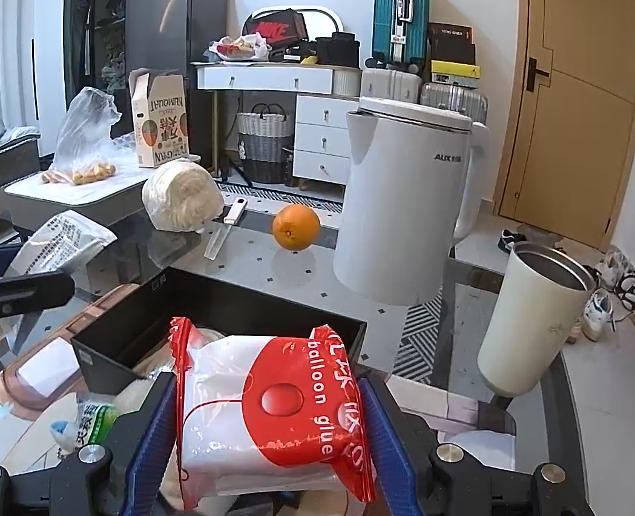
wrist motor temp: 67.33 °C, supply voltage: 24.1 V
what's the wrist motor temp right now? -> the wrist motor temp is 67.33 °C.
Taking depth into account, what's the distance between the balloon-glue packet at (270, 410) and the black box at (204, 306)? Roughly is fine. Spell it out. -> Twenty-three centimetres
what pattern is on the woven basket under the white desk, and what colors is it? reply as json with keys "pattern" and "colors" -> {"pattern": "two-tone color block", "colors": ["white", "dark grey"]}
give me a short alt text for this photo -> gripper holding a red and white packet over a cluttered glass table
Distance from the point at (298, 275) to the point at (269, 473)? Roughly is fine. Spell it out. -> Thirty-eight centimetres
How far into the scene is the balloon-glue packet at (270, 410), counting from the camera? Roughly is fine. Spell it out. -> Nine centimetres
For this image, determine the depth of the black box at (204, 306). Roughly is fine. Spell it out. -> Thirty-one centimetres
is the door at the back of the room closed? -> yes, it's closed
